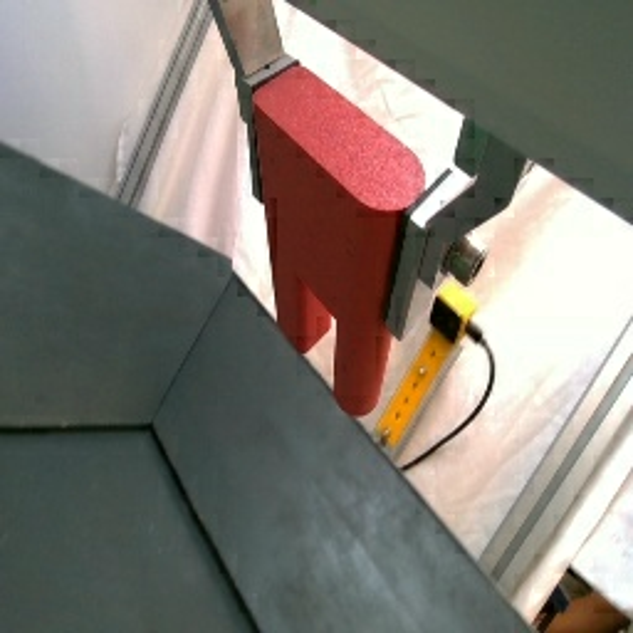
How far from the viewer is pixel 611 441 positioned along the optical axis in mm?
395

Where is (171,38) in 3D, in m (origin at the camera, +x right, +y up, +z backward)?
(-0.341, 0.523, -0.953)

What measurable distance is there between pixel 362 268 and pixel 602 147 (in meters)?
0.07

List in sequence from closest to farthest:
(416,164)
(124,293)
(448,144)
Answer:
(416,164) → (124,293) → (448,144)

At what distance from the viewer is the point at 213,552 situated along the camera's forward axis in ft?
1.37

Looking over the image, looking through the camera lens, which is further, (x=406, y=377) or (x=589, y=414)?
(x=406, y=377)

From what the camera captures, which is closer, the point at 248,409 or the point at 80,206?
the point at 80,206

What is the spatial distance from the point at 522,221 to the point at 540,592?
0.34 m

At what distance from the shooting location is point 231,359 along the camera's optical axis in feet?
1.78

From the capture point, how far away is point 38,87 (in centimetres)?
79.3

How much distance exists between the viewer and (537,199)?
50.4cm

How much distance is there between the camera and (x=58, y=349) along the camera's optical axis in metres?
0.40

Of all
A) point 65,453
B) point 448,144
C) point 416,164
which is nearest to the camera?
point 416,164

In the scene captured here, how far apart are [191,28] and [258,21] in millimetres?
967

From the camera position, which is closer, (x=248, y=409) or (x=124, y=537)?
(x=124, y=537)

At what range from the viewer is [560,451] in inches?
16.79

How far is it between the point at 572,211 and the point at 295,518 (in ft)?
1.45

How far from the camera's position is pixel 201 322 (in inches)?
22.48

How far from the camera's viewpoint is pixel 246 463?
1.512 feet

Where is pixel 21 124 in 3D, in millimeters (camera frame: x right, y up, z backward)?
(-596, 302, -794)

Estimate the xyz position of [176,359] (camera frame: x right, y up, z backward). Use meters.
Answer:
(-0.181, -0.042, -0.528)

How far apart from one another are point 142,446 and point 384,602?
0.30m

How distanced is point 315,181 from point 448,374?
0.48m
